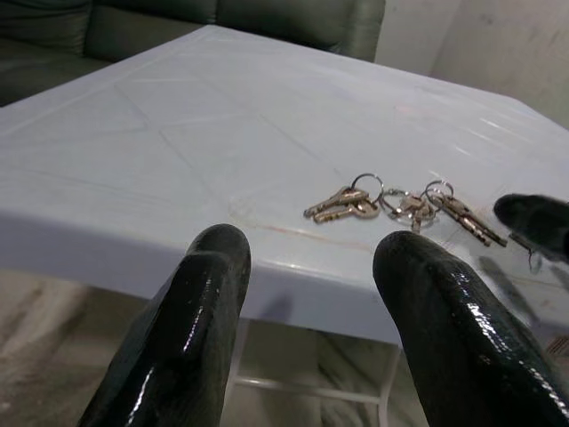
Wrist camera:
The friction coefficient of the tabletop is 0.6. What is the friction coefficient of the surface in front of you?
0.6
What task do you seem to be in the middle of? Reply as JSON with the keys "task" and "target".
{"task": "reaching to pick up from the table", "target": "keys"}
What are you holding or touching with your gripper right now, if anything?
Nothing
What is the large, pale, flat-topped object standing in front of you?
A table
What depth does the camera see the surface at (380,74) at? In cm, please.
Somewhere near 75.6 centimetres.
